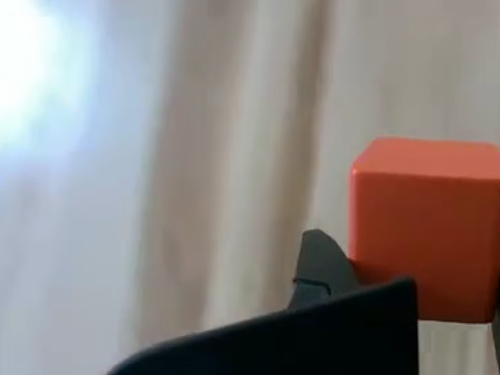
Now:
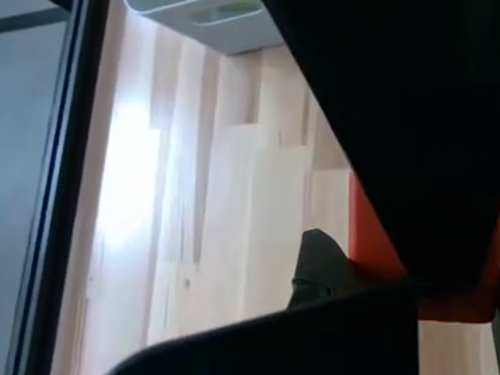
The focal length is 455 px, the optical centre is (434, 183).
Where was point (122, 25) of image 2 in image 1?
out of view
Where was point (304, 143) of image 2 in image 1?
out of view
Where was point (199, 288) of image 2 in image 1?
out of view
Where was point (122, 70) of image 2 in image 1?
out of view
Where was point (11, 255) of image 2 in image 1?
out of view
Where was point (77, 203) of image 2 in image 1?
out of view
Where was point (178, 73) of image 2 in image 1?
out of view
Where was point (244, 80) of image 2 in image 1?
out of view
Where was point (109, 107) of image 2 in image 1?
out of view
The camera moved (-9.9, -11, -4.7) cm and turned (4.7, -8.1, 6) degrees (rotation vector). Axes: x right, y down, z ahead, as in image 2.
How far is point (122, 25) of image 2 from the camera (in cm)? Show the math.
In image 1: out of view, so can't triangulate
Estimated depth ≈ 43.3 cm
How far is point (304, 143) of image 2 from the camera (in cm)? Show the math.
In image 1: out of view, so can't triangulate
Estimated depth ≈ 35.1 cm
